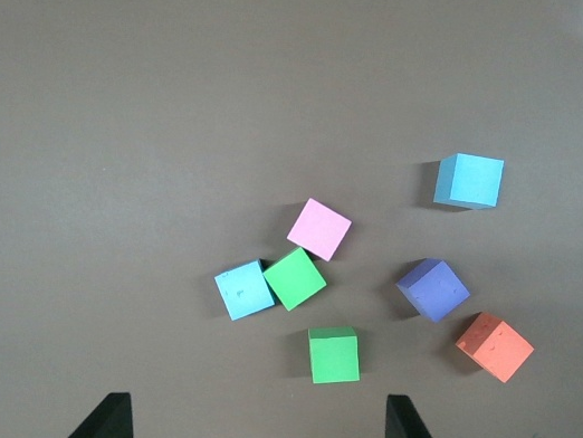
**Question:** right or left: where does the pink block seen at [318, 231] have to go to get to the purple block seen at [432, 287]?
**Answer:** right

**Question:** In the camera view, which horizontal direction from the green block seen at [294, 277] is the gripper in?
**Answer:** left

